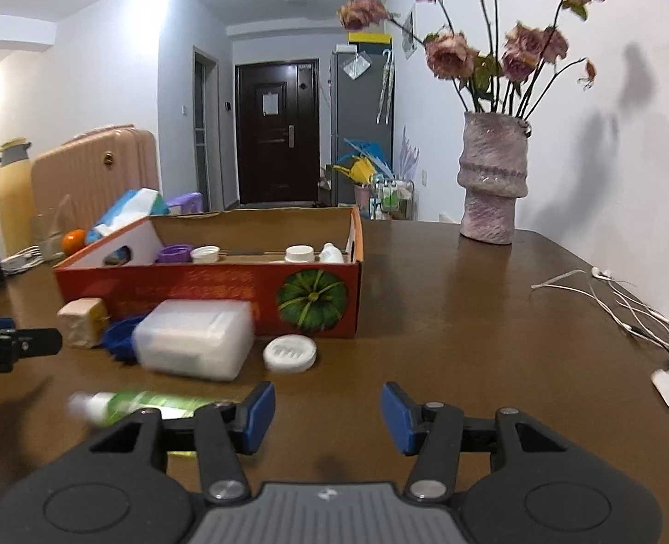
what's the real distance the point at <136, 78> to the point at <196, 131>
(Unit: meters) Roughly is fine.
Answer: 1.17 meters
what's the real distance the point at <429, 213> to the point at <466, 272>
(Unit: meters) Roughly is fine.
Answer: 1.43 meters
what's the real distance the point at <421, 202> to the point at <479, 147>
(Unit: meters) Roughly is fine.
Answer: 1.46 meters
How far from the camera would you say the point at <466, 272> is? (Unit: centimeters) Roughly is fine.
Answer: 45 centimeters
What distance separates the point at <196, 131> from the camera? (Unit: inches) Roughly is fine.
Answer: 134 inches
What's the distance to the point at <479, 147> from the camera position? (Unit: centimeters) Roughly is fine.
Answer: 54 centimeters
